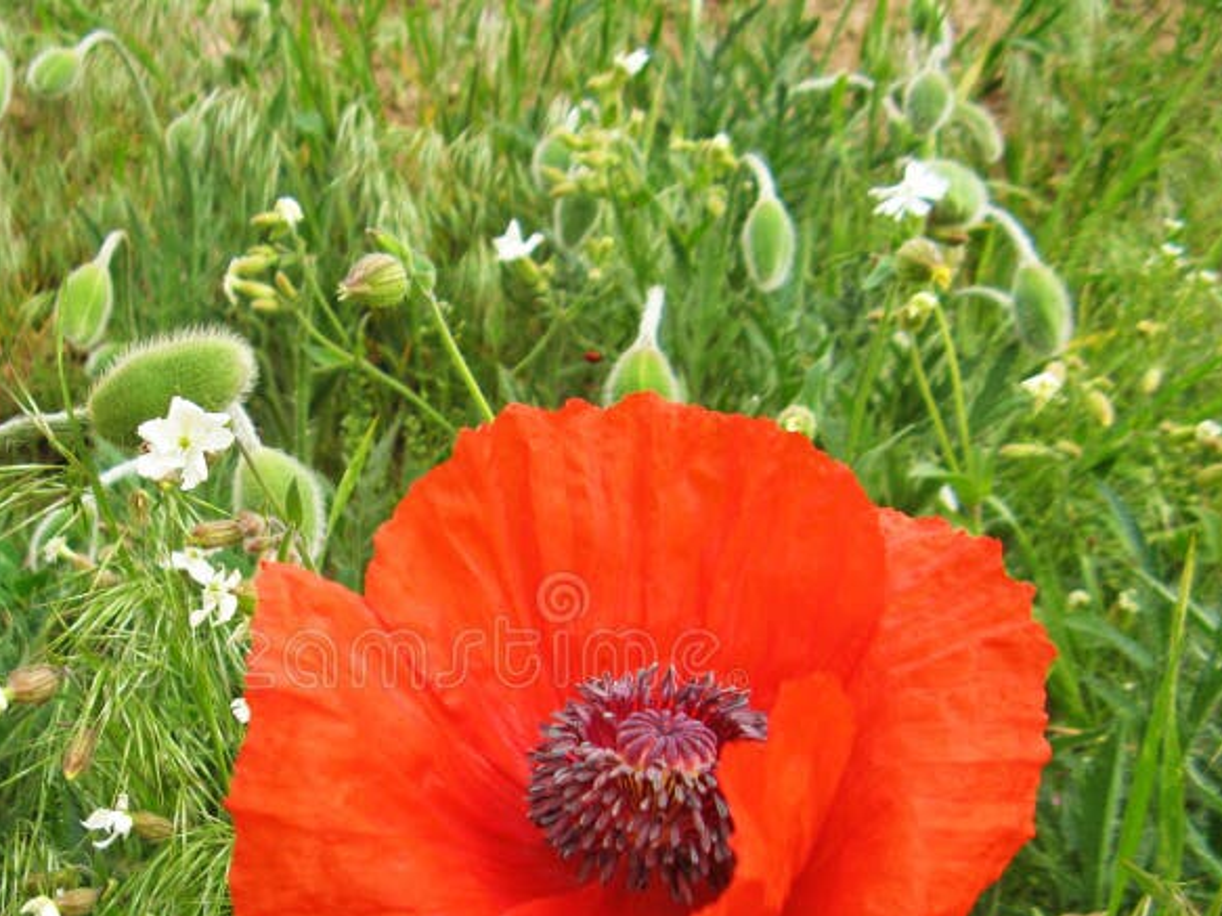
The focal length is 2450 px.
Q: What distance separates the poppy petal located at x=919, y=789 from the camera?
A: 32.2 cm.
